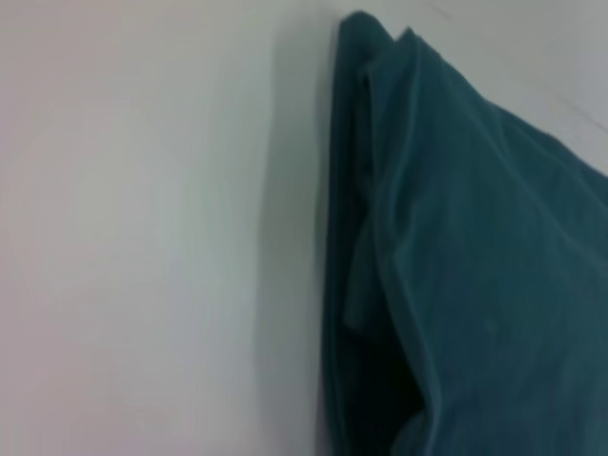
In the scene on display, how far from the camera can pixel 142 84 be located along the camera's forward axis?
0.707 feet

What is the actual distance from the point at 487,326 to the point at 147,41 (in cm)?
17.3

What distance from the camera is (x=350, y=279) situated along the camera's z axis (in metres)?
0.223

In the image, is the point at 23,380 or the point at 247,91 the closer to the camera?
the point at 23,380

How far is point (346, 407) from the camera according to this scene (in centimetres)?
20.8

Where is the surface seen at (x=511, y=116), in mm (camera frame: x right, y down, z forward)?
(133, -72, 362)

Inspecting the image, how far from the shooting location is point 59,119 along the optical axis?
0.628ft

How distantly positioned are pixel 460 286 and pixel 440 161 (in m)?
0.052

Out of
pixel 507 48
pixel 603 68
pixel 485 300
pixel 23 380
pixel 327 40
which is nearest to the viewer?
pixel 23 380

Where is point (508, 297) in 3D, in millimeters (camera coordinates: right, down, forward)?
(87, 27, 239)

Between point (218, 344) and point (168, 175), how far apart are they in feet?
0.206

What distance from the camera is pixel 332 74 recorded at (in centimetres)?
28.2

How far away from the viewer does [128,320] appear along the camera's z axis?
180 millimetres

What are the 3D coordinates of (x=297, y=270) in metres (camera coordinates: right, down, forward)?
(0.000, 0.015, 0.227)

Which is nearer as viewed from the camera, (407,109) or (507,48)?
(407,109)

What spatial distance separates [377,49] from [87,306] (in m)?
0.188

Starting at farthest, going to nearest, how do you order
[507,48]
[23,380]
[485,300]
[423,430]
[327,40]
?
[507,48], [327,40], [485,300], [423,430], [23,380]

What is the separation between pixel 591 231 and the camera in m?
0.353

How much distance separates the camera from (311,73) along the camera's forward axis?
0.903 feet

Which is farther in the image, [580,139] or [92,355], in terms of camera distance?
[580,139]

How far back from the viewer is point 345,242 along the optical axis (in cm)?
23.6

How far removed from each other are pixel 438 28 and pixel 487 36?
0.177 feet

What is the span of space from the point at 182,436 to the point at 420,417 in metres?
0.080
